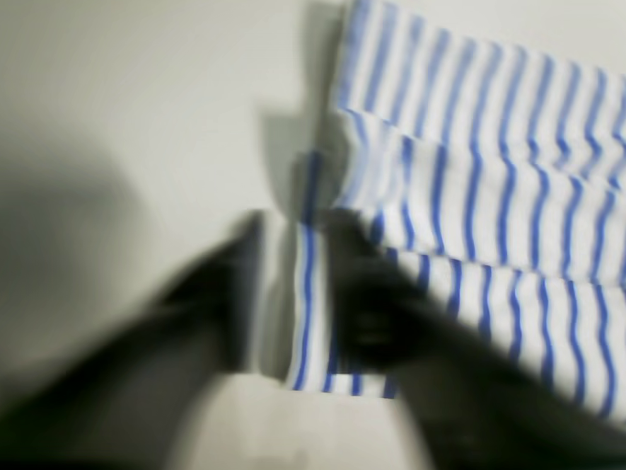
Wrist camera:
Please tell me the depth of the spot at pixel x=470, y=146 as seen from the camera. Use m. 0.225 metres
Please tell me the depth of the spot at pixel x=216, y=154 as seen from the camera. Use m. 0.226 metres
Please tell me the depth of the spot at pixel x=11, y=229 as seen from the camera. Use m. 0.210 metres
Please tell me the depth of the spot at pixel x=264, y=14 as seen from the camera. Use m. 0.238 metres
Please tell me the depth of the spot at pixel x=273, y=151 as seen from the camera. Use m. 0.228 metres
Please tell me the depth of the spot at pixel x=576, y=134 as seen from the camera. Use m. 0.236 metres
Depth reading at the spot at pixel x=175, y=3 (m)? 0.234 metres
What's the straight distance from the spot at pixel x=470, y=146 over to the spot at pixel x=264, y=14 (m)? 0.148 metres
